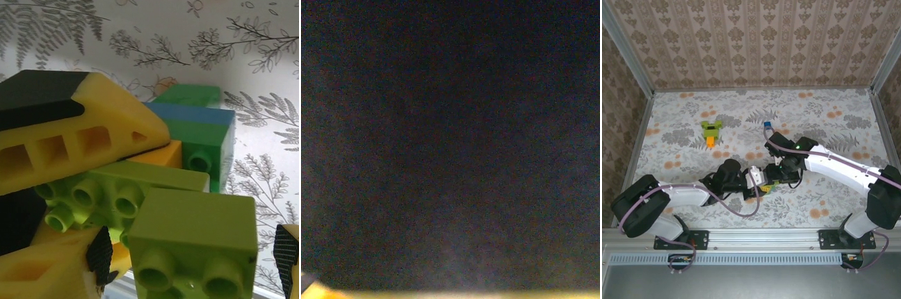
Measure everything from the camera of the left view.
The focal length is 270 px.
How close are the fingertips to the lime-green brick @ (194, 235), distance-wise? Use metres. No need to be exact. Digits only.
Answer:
0.03
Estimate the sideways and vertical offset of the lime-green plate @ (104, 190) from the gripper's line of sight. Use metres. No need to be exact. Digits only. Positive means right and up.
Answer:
-0.03, +0.02
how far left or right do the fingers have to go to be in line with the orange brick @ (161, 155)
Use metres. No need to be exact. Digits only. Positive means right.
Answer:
-0.01
